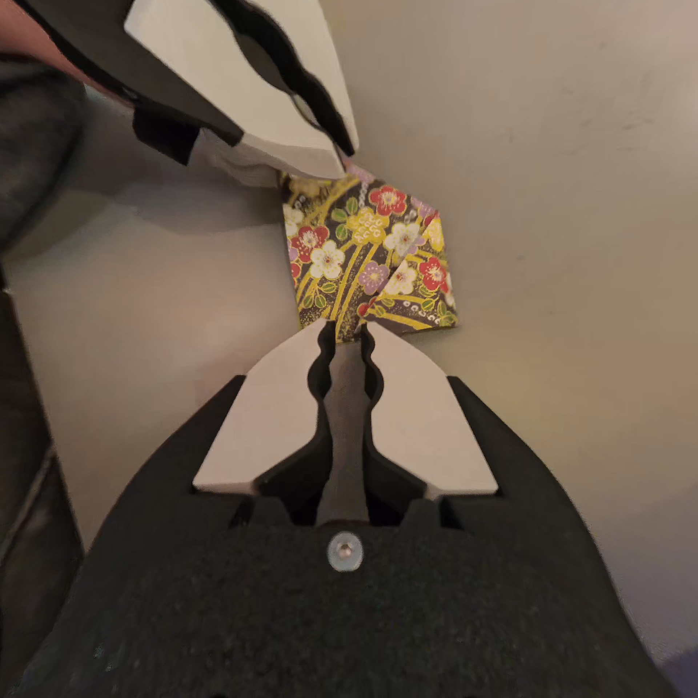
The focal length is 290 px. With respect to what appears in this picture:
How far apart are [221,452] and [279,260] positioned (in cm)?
13.5

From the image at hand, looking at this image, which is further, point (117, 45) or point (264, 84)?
point (264, 84)

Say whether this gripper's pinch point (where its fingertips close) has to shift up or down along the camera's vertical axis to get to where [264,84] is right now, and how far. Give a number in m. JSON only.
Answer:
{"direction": "up", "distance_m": 0.093}

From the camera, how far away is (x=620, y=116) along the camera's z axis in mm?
170

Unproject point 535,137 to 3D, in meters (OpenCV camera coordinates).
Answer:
(0.111, -0.126, 0.174)

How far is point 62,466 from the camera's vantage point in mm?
171

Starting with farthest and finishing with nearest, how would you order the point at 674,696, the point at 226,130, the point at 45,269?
1. the point at 45,269
2. the point at 226,130
3. the point at 674,696

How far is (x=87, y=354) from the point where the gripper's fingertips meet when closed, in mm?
166

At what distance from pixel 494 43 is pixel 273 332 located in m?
0.231

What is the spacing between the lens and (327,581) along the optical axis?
0.150ft

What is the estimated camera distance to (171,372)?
0.174m

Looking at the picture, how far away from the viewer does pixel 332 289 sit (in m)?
0.168

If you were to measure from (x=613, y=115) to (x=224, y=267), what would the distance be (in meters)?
0.247

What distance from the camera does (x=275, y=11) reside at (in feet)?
0.362

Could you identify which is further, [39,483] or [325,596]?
[39,483]

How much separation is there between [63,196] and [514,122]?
0.300 metres

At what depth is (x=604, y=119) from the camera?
171 mm

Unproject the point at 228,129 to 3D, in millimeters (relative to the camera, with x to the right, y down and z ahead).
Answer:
(-46, -84, 112)

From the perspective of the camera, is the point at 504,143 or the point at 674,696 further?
the point at 504,143

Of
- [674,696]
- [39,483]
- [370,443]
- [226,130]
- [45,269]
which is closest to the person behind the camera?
[674,696]

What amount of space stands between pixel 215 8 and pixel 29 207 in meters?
0.189

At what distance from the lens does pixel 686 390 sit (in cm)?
14.4

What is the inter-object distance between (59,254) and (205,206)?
104 millimetres

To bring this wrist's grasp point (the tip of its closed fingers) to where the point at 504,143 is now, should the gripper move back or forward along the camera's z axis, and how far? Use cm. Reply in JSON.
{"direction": "forward", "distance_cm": 3.3}

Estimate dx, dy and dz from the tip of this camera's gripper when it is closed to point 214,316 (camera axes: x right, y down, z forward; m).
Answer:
(-0.081, -0.009, 0.034)

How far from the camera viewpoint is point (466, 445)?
0.236 ft

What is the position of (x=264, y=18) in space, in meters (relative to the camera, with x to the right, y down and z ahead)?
(-0.032, -0.125, 0.110)
